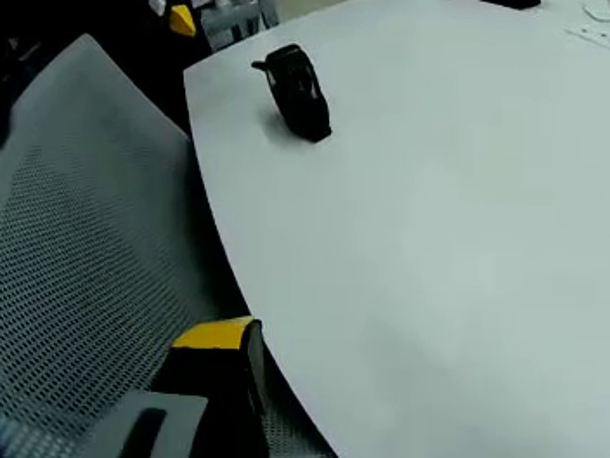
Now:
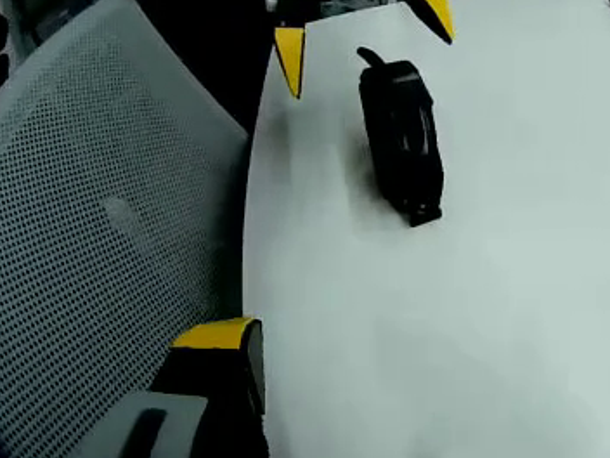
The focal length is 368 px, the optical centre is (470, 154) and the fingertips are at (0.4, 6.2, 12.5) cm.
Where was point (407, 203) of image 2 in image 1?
[309, 129]
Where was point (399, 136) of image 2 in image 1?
[296, 81]
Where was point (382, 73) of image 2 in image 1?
[278, 55]
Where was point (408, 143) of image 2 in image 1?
[302, 85]
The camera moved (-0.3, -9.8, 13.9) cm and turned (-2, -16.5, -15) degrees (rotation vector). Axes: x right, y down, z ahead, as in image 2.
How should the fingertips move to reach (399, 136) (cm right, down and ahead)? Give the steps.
Match in image 1: (296, 81)
Lens distortion: too large to triangulate
Depth by eye ≈ 22.8 cm
Right of the camera = (x − centre x) × depth ÷ focal length = (399 − 470) × 22.8 ÷ 368 = -4.4 cm
Down from the camera = (y − centre y) × depth ÷ focal length = (136 − 154) × 22.8 ÷ 368 = -1.1 cm
Offset = (right, down, depth) − fingertips = (-4.4, -1.1, 22.8) − (0.4, 6.2, 12.5) = (-4.8, -7.3, 10.3) cm
Between the fingers? no
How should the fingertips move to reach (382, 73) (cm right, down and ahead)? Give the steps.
Match in image 1: (278, 55)
Lens distortion: too large to triangulate
Depth by eye ≈ 23.8 cm
Right of the camera ≈ -5.9 cm
Down from the camera ≈ -5.4 cm
Offset = (right, down, depth) − fingertips = (-5.9, -5.4, 23.8) − (0.4, 6.2, 12.5) = (-6.3, -11.6, 11.3) cm
Between the fingers? no
